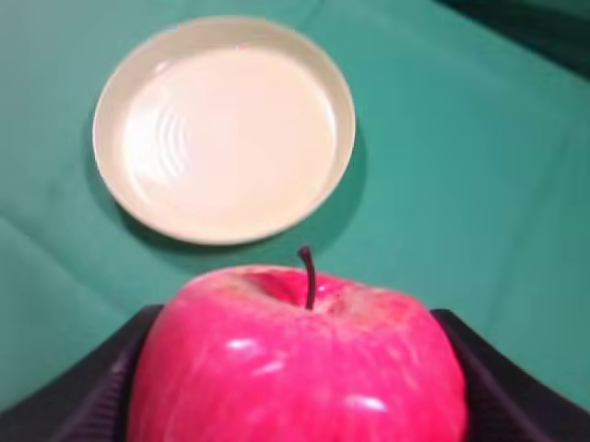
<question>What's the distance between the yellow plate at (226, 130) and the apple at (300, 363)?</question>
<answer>Around 282mm, point to point.</answer>
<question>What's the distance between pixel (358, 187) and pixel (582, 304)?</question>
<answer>Around 164mm, point to point.</answer>
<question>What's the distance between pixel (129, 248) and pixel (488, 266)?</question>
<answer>Around 239mm, point to point.</answer>
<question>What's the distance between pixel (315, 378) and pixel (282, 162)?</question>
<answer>Around 263mm, point to point.</answer>
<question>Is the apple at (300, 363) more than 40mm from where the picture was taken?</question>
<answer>Yes.</answer>
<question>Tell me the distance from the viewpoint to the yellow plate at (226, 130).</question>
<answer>Maybe 337mm.</answer>
